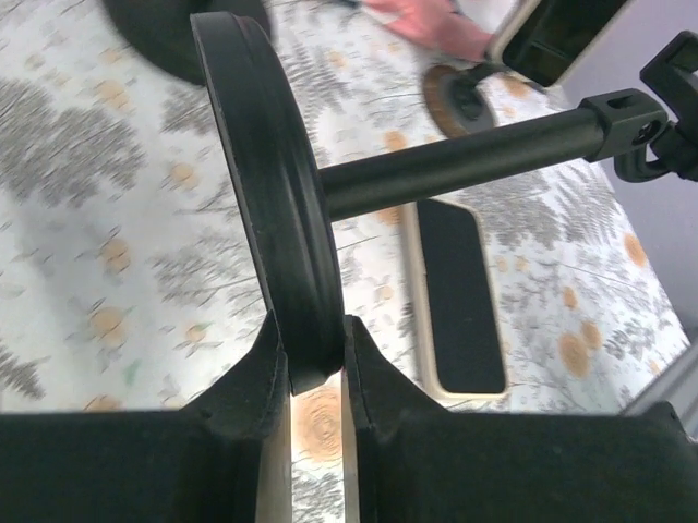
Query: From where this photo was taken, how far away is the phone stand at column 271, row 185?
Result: 9.6 cm
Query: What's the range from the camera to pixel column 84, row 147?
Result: 23.6 cm
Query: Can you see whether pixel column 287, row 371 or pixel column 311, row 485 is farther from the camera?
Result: pixel column 311, row 485
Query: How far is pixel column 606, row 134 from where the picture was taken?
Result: 16.8 cm
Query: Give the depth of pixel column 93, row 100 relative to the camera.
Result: 24.7 cm
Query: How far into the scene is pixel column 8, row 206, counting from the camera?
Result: 20.7 cm
